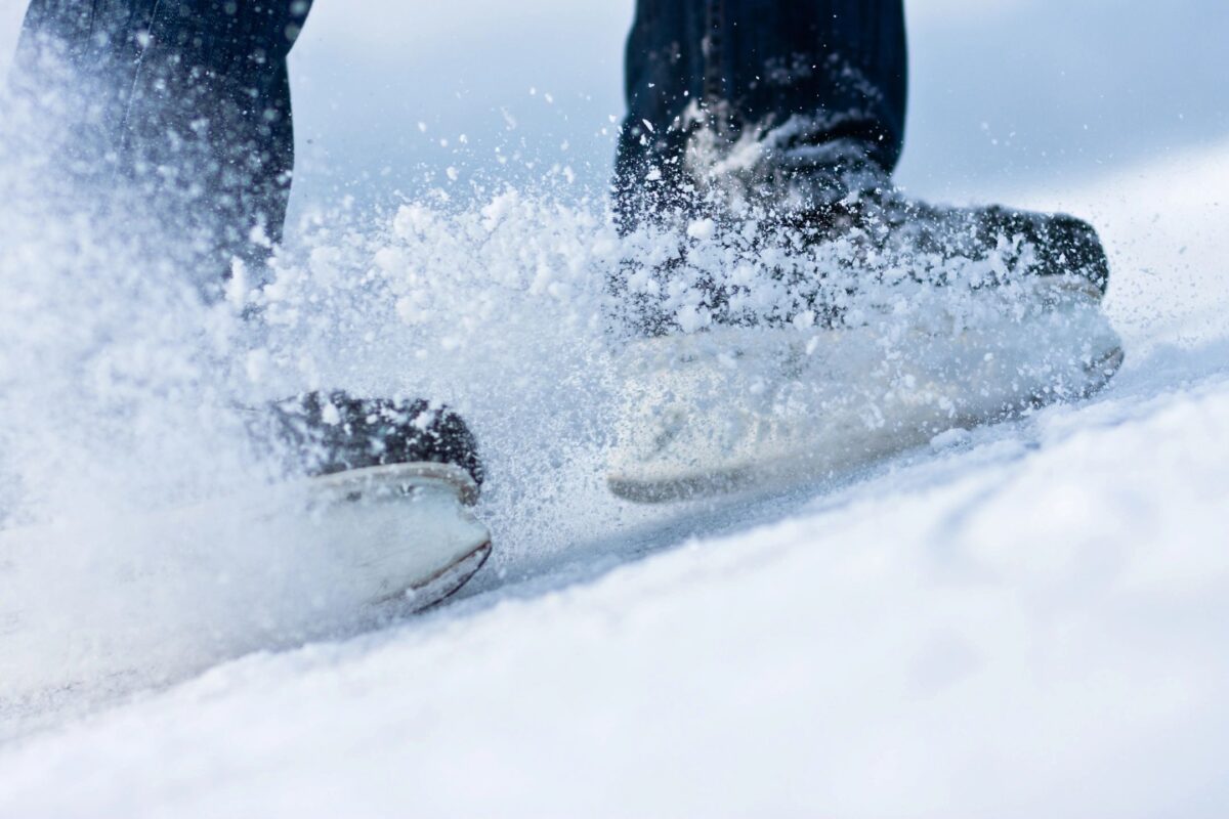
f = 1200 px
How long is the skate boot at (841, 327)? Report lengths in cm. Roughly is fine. ~29 cm
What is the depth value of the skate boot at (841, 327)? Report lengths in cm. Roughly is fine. ~70 cm
